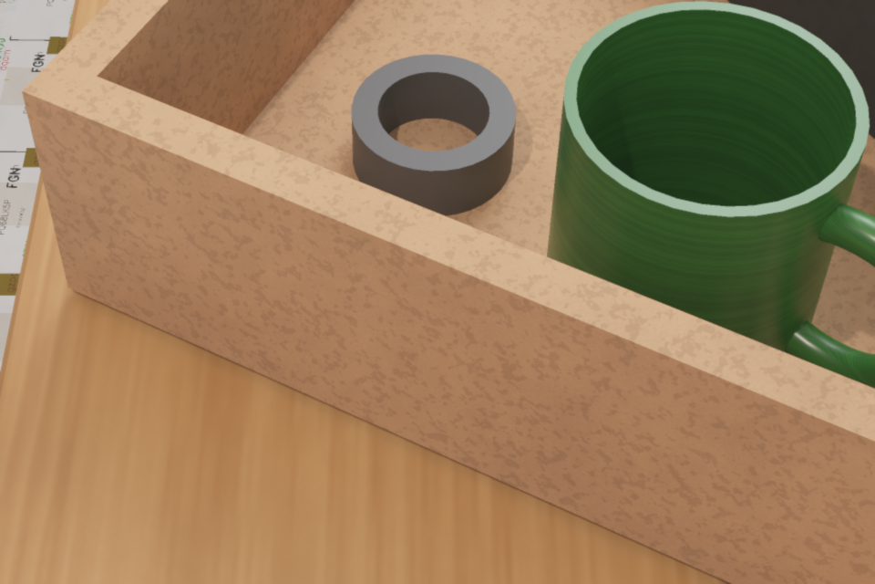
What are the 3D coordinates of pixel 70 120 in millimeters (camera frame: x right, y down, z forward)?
(-89, -41, 411)

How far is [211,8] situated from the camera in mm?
457

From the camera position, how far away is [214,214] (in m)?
0.410

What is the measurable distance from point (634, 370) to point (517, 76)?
0.562 feet

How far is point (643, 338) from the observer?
368 millimetres

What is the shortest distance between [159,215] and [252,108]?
0.090 meters

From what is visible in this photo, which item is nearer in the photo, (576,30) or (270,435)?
(270,435)

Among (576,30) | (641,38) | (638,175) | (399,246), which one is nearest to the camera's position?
(399,246)

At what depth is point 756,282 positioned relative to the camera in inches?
15.80

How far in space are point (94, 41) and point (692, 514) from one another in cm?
18.7

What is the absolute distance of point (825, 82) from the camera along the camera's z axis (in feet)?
1.375

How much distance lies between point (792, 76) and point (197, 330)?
16.8 centimetres

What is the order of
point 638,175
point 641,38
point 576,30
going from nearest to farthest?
point 641,38 < point 638,175 < point 576,30

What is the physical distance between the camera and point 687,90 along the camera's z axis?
1.465 ft

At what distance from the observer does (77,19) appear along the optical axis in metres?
0.543

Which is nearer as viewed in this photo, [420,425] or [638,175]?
[420,425]

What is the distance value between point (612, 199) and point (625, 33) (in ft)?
0.173

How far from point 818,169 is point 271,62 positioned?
6.53 inches

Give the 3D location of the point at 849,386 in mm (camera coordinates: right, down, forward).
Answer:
(87, 20, 361)

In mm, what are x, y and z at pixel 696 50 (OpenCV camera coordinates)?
(66, -62, 436)

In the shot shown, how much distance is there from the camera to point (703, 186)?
18.64 inches

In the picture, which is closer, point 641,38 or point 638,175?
point 641,38

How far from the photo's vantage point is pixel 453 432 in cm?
42.7
